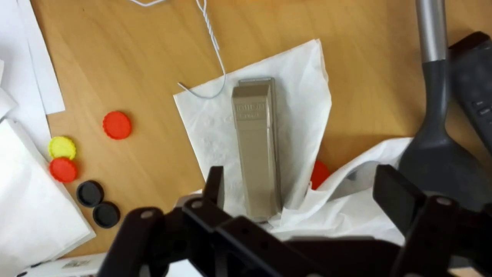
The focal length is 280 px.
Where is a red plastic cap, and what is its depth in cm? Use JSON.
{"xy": [117, 125], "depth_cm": 31.9}
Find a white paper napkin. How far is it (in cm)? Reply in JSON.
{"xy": [301, 111], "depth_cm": 27.5}
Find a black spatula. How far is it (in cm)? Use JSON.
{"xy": [438, 154], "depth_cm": 27.1}
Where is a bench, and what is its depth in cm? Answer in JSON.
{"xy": [145, 58], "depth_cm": 30.6}
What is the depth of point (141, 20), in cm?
29.9
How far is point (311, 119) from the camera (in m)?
0.268
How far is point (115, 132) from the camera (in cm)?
32.1
